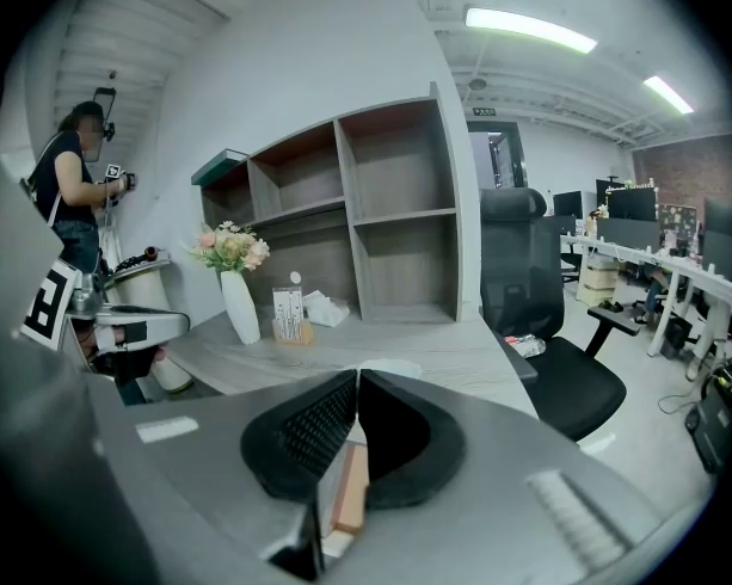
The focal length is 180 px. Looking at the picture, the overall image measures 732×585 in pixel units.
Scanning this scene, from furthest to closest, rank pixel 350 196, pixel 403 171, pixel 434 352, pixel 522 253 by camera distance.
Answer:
pixel 522 253 → pixel 403 171 → pixel 350 196 → pixel 434 352

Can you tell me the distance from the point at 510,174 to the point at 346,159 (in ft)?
11.326

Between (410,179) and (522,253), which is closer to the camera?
(410,179)

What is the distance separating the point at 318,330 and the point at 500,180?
12.698 feet

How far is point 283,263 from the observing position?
66.2 cm

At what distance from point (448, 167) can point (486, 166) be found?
3465 millimetres

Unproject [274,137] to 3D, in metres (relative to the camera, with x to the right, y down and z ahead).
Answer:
(-0.332, -0.557, 0.480)

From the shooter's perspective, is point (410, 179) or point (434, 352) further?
point (410, 179)

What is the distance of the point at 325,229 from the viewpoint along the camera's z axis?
0.572 meters

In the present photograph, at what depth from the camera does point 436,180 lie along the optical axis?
1.415 feet

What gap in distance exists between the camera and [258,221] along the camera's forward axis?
18.68 inches

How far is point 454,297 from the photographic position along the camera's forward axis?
442mm

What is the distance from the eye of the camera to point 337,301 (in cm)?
53.1

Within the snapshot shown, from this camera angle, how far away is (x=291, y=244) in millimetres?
625

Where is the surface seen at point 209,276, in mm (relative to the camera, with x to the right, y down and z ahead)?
(-732, -67, 683)

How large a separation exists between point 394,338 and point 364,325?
0.346ft

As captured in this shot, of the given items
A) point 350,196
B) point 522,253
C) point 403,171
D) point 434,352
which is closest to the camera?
point 434,352

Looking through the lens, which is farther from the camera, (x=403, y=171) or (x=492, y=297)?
(x=492, y=297)

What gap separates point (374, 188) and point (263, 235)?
1.526ft

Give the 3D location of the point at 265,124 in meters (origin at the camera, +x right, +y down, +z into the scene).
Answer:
(-0.378, -0.631, 0.467)

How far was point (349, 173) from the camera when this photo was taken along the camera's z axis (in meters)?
0.401

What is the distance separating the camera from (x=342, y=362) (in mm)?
354

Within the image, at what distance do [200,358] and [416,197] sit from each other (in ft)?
2.480
